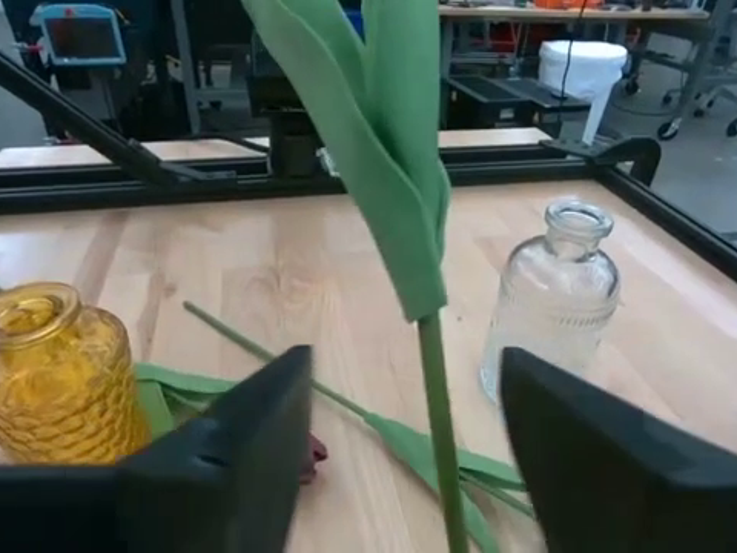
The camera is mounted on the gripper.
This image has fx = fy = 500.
For this image, is the spot at <82, 57> less than 410 centimetres away from the camera? True or false? true
Along the viewing direction, how far away is the spot at <714, 413>, in cm? No need to be exact. Say it as you would aloud. thirty-one centimetres
Camera-to-spot at <63, 45> range, in cm? No need to be exact. Say it as you would aloud. two hundred centimetres
distance camera the spot at <498, 490>
[cm] No need to be exact. Say it as you would aloud. twenty-five centimetres
Between the spot at <82, 57> and the spot at <625, 188>, how far is it, in cm? No need to be exact. Say it as you would aloud. two hundred twenty-four centimetres
For this image, determine the depth of the spot at <625, 188>. [cm] No need to be exact. Say it as you would aloud. fifty-six centimetres
Which is nearest the camera out of the spot at <507, 72> and the spot at <244, 228>? the spot at <244, 228>
